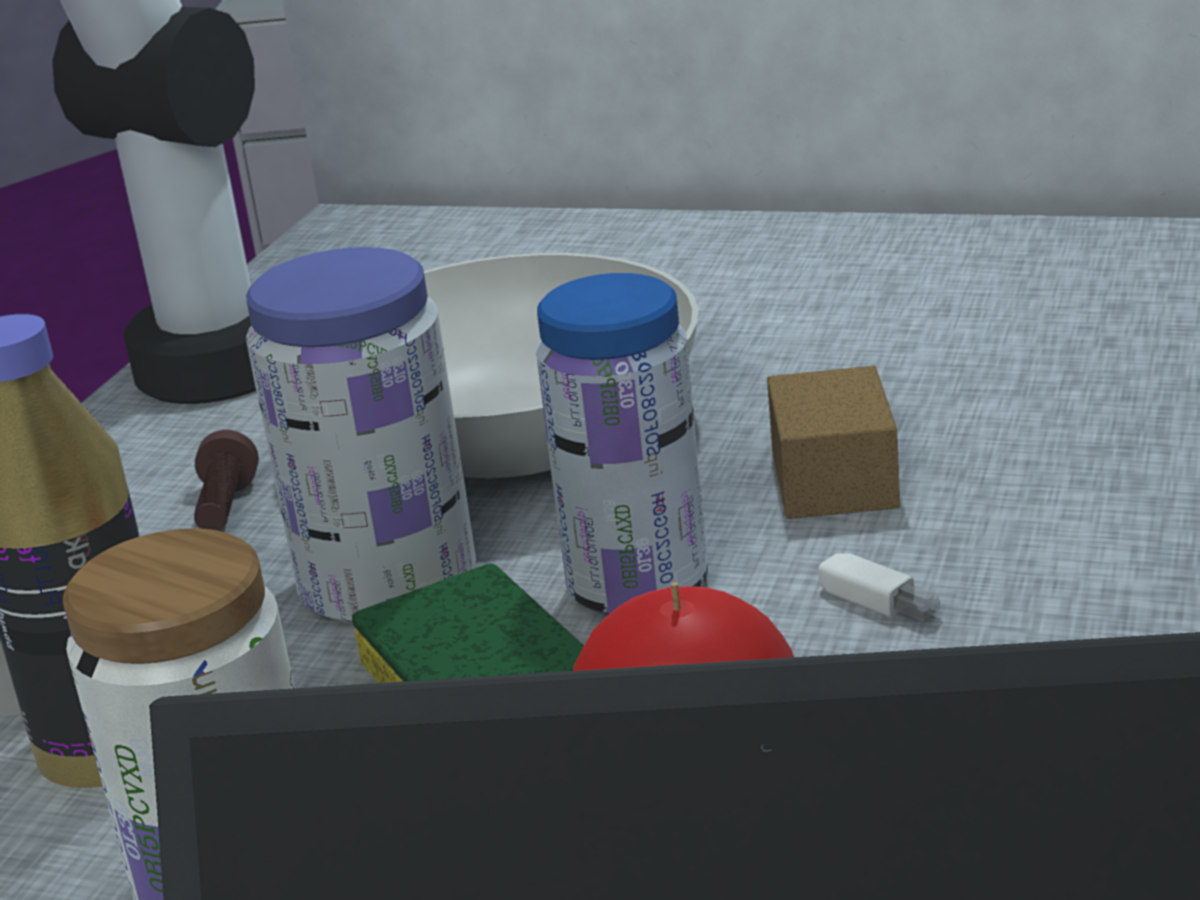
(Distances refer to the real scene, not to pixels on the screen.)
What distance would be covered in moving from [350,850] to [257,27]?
1.89 meters

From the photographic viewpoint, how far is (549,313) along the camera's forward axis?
78.2 cm

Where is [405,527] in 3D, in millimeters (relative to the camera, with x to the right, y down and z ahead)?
(-82, 32, 822)

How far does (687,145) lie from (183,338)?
0.37m

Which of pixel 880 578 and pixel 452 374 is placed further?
pixel 452 374

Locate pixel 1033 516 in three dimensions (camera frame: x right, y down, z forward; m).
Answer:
(0.192, 0.030, 0.871)

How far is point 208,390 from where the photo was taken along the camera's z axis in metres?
1.06

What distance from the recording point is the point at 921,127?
3.963 feet

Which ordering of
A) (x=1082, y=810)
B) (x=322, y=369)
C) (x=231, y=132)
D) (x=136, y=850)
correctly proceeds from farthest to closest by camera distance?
(x=231, y=132)
(x=322, y=369)
(x=136, y=850)
(x=1082, y=810)

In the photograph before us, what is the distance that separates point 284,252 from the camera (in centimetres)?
126.7

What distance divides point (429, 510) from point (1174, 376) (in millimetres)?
394

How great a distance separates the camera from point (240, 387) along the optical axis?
3.502ft

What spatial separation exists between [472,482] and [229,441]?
0.12 m

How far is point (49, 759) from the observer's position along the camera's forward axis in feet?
2.50

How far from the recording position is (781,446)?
873mm

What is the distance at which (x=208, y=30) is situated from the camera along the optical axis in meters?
1.00

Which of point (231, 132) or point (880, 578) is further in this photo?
point (231, 132)
